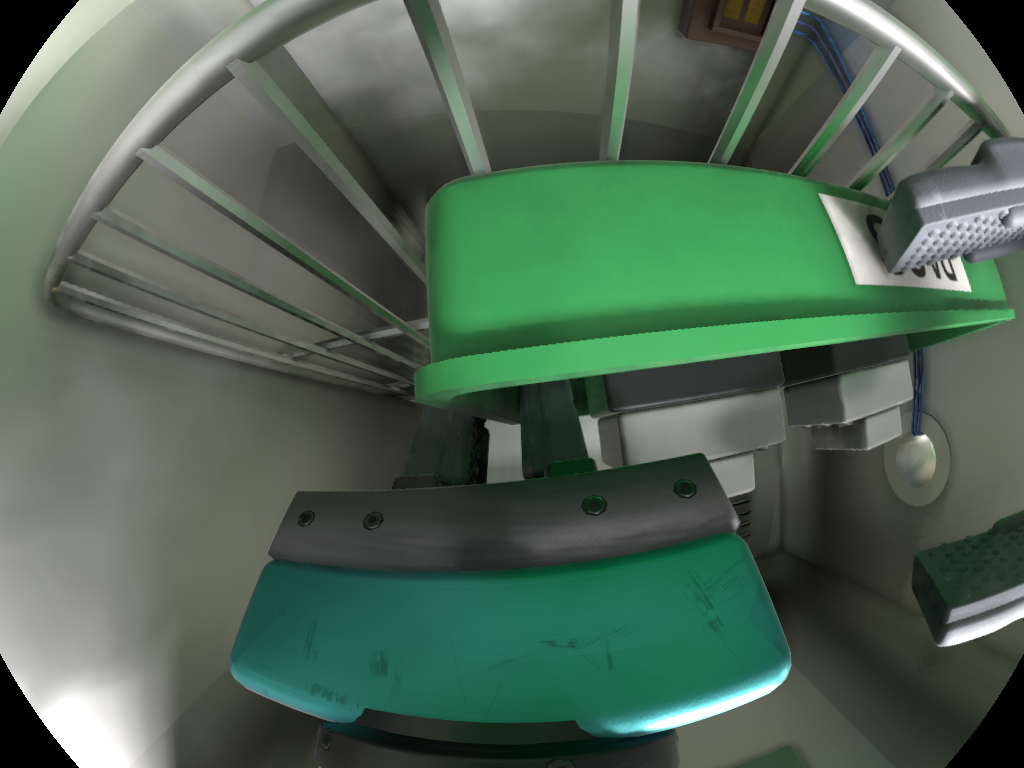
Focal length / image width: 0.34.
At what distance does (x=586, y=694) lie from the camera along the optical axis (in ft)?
0.103

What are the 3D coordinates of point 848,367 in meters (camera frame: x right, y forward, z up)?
(0.148, 0.102, 0.007)

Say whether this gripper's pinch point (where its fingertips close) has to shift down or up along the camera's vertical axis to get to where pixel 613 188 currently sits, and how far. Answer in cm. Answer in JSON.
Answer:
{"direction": "up", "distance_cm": 2.7}

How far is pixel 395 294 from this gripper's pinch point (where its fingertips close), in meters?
0.257

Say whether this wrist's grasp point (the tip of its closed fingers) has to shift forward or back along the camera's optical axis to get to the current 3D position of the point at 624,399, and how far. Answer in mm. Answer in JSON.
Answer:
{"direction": "back", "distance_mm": 41}

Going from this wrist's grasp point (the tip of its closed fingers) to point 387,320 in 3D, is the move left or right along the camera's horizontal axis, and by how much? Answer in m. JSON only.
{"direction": "left", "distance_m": 0.044}

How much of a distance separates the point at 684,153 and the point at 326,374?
0.440m

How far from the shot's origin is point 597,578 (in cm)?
4.6

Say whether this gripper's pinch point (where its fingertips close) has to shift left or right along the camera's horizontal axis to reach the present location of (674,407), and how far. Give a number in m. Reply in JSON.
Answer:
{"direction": "right", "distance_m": 0.059}

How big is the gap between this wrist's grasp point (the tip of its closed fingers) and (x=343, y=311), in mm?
172

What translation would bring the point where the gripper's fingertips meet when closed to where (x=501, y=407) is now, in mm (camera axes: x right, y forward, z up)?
(0, -29, -14)

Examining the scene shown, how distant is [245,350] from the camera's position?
0.411 feet

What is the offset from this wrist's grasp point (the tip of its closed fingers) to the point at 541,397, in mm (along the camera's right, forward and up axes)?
(12, -47, -10)

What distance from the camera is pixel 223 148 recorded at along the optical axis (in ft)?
0.373

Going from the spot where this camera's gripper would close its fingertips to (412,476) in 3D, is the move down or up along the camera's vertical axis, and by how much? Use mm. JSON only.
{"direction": "down", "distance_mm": 29}

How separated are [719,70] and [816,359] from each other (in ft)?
0.985

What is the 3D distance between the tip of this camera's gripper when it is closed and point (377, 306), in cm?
6.3

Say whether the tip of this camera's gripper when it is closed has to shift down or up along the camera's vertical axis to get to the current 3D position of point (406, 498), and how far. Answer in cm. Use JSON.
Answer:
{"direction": "down", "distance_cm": 2.9}

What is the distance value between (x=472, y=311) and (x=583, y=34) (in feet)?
1.004

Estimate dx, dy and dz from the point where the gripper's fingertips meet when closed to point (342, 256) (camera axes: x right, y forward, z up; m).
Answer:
(-0.137, 0.100, 0.100)
